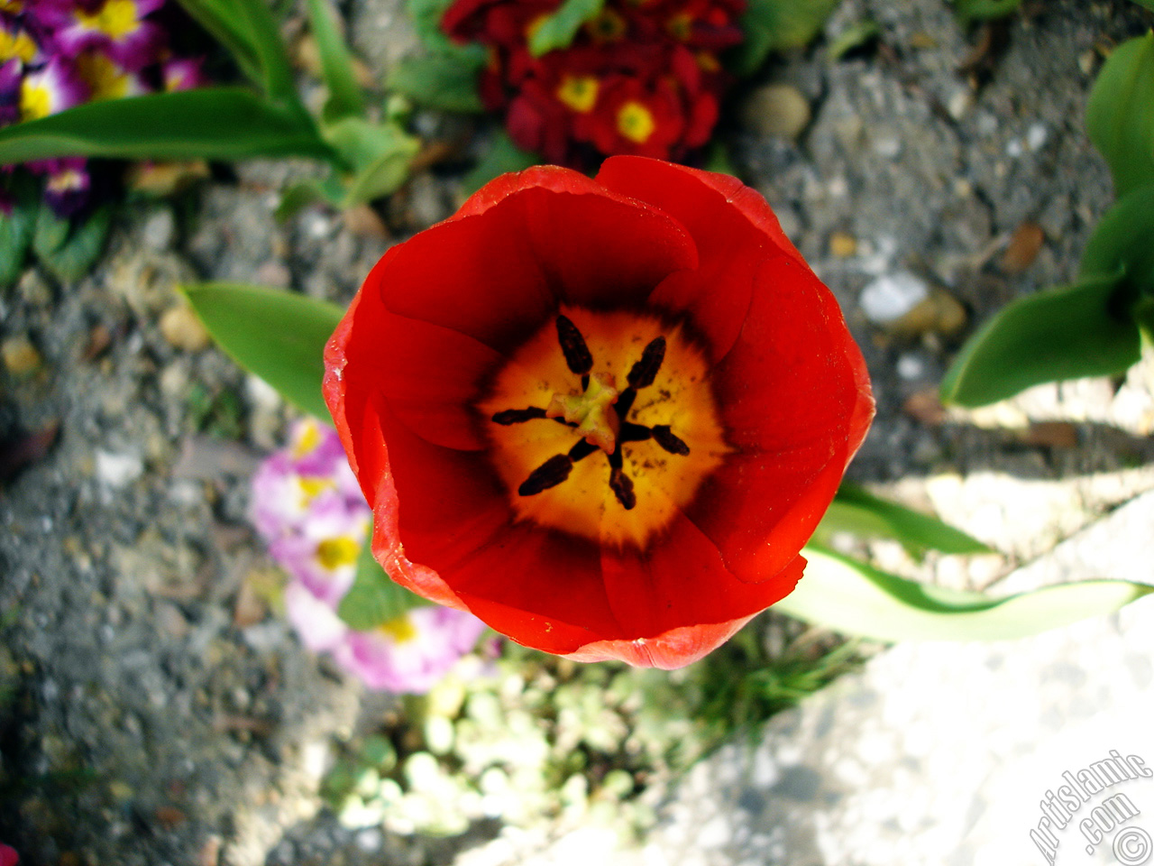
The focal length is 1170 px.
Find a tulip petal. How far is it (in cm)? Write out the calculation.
Pixel: (532, 256)
Endpoints: (375, 284), (682, 229)
Apparent span = sqrt((682 - 375)^2 + (284 - 229)^2) = 312 px
Physical span ≈ 4.2 cm
Distance = focal length * physical span / apparent span = 1170 * 4.2 / 312 = 15.8 cm
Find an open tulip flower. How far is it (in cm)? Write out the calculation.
Pixel: (597, 407)
Endpoints: (325, 392), (869, 420)
Apparent span = sqrt((869 - 325)^2 + (420 - 392)^2) = 545 px
Physical span ≈ 7.6 cm
Distance = focal length * physical span / apparent span = 1170 * 7.6 / 545 = 16.3 cm
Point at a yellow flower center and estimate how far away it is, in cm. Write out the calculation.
Pixel: (635, 419)
Endpoints: (512, 508), (695, 345)
Apparent span = sqrt((695 - 512)^2 + (508 - 345)^2) = 245 px
Physical span ≈ 3.7 cm
Distance = focal length * physical span / apparent span = 1170 * 3.7 / 245 = 17.7 cm
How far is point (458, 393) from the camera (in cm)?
17.1
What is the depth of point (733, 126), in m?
0.243
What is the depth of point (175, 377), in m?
0.241
